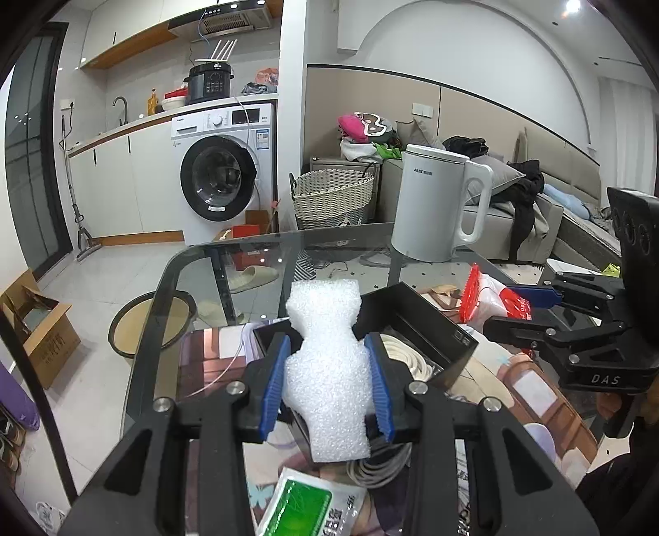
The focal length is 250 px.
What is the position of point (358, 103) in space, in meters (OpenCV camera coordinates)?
(0.221, -1.247, 1.540)

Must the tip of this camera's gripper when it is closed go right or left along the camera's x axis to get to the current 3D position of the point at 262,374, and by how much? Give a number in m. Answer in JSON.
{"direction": "left", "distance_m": 0.024}

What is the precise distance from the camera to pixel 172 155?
1.205 metres

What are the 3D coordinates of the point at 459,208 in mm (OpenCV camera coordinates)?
(262, -130, 442)

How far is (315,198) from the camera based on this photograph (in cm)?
111.2

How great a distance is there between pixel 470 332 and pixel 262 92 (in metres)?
1.499

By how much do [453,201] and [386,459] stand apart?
0.436m

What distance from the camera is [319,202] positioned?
1129 mm

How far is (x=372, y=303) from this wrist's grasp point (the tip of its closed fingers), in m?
0.140

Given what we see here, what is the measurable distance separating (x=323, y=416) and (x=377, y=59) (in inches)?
82.85

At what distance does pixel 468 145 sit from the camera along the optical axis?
1.291 metres

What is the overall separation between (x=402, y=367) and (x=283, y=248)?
0.467 m

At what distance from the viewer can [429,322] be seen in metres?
0.259

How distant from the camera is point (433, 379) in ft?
0.571

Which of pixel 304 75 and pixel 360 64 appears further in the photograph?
pixel 360 64

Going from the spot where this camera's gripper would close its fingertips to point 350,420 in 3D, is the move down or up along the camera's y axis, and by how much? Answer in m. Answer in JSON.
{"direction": "down", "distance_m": 0.025}

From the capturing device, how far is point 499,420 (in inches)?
2.18

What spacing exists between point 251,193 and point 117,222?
1231 mm

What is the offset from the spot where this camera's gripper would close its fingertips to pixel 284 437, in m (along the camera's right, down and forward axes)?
(-0.039, 0.115, 0.064)

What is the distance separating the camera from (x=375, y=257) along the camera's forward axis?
0.505m

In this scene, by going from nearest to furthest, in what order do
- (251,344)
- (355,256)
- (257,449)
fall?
(257,449)
(251,344)
(355,256)

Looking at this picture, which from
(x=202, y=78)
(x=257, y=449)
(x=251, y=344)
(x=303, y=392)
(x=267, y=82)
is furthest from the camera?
(x=267, y=82)

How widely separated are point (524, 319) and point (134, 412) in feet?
1.202

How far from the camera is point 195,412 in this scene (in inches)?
2.67

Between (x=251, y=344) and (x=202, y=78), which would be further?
(x=202, y=78)

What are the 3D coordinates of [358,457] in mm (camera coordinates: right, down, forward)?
(13, 77, 85)

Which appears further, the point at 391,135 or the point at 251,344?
the point at 391,135
